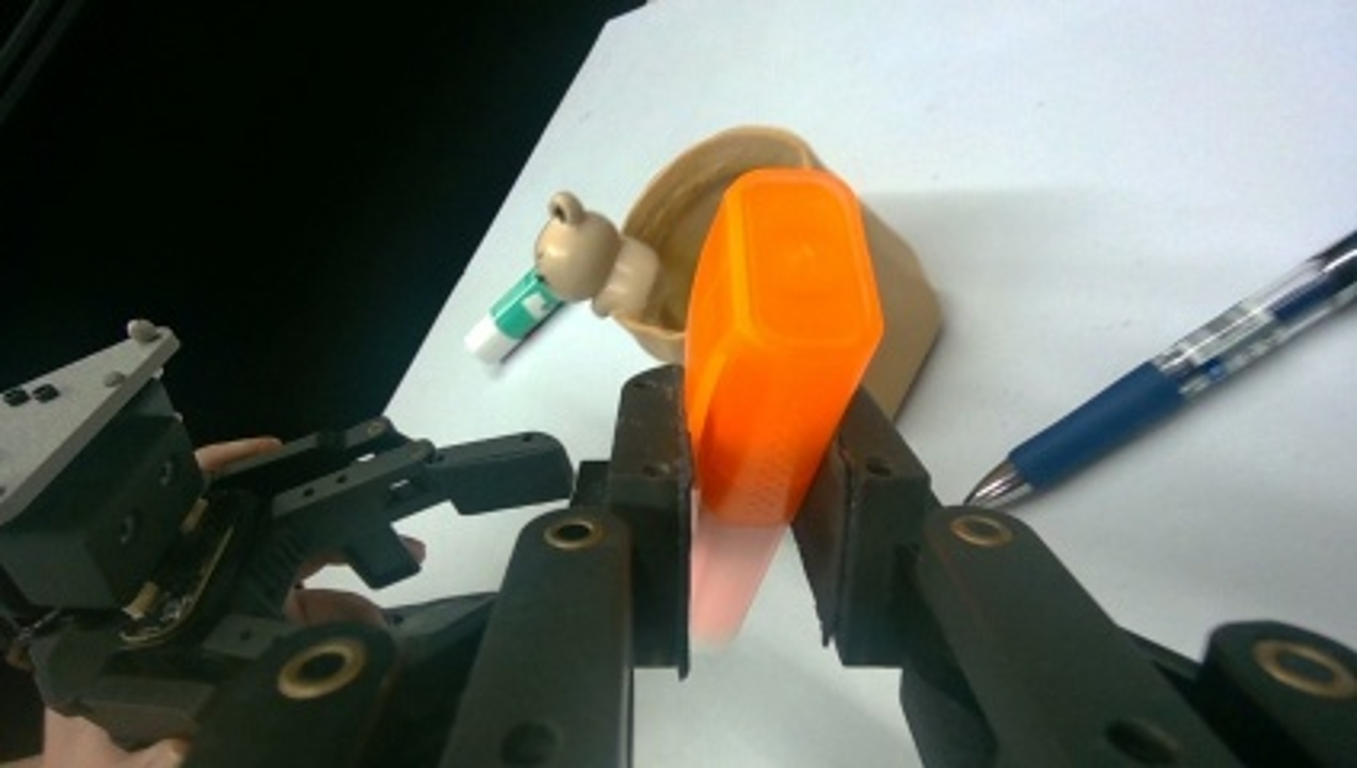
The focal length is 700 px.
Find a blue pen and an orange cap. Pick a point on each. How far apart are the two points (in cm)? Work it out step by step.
Blue pen: pixel (1256, 328), depth ≈ 14.5 cm
Orange cap: pixel (785, 305), depth ≈ 7.0 cm
Difference in the image plane ≈ 11.1 cm
Depth difference = 14.5 - 7.0 = 7.5 cm
Distance = √(difference in the image plane² + depth difference²) = √(11.1² + 7.5²) = 13.4 cm
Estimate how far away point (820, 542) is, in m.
0.086
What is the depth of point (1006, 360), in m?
0.192
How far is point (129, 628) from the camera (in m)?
0.170
